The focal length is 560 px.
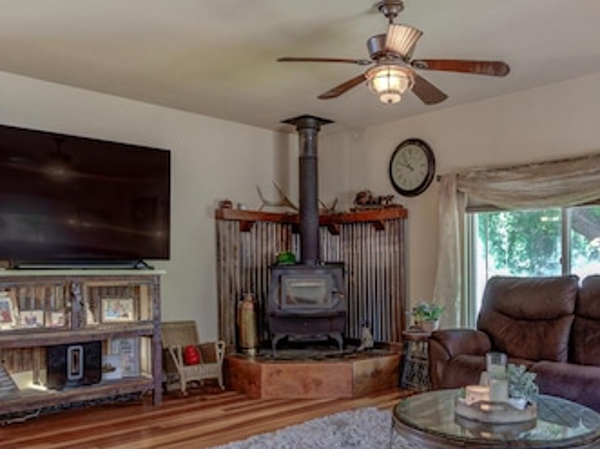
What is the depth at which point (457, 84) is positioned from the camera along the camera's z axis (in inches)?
179

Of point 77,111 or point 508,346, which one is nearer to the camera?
point 508,346

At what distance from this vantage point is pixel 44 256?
4.39 metres

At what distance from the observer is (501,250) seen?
489cm

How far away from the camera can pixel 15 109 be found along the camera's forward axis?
4636 mm

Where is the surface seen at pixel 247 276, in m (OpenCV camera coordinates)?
(-0.51, 0.54, 5.75)

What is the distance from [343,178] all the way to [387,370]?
2.22 meters

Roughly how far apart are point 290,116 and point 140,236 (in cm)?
184

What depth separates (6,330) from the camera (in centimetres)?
406

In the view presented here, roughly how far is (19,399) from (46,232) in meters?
1.21

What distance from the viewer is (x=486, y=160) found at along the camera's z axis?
16.1 ft

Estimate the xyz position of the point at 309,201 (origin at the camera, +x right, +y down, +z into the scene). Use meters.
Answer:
(0.11, -0.21, 5.57)

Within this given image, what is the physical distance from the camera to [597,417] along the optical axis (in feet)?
7.23

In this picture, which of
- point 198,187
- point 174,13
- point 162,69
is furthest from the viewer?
point 198,187

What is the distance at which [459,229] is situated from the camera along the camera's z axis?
4.98 metres

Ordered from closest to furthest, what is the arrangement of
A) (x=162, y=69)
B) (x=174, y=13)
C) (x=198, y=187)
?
(x=174, y=13), (x=162, y=69), (x=198, y=187)

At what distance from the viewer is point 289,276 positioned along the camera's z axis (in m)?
5.33

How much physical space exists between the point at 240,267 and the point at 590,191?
3301 mm

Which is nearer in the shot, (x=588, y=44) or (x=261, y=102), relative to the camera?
(x=588, y=44)

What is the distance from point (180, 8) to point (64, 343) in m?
2.54

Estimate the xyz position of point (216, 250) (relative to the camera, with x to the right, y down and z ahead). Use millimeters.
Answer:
(-800, 271, 5632)

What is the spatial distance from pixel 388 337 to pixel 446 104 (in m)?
2.33

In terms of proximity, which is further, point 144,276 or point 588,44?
point 144,276
